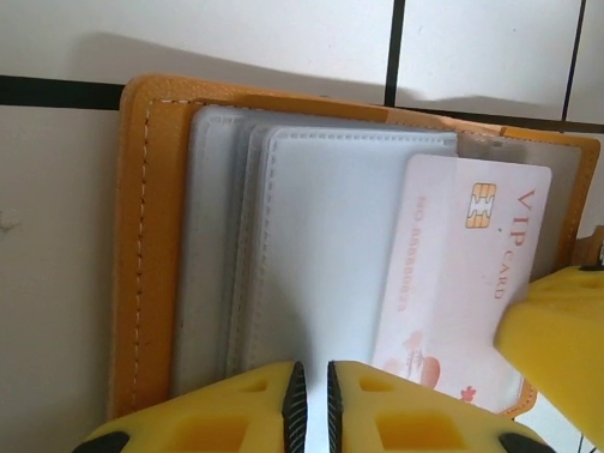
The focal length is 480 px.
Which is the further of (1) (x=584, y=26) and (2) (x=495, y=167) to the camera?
(1) (x=584, y=26)

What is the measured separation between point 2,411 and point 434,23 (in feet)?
0.391

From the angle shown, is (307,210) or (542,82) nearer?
(307,210)

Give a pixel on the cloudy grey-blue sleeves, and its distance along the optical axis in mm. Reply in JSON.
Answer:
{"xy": [332, 242], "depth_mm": 91}

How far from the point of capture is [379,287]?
0.333 feet

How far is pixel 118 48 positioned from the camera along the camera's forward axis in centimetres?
7.1

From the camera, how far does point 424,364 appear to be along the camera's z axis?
11.9 cm

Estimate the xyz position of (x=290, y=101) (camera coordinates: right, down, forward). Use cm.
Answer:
(-0.2, -2.3, 8.7)

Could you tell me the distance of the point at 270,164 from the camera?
7.7cm

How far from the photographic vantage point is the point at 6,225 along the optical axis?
0.068m

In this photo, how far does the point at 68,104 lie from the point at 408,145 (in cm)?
6.3

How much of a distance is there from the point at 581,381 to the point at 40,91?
13.4 centimetres

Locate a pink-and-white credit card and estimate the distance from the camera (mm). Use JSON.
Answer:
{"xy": [464, 266], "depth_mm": 119}

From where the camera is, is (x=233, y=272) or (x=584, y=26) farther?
(x=584, y=26)

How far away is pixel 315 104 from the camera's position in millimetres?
91

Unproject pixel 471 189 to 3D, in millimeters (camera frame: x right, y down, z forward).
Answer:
(40, -9, 112)

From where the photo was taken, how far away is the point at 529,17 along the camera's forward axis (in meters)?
0.143

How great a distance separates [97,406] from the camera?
0.272 ft

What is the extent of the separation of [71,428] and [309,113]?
0.070 metres
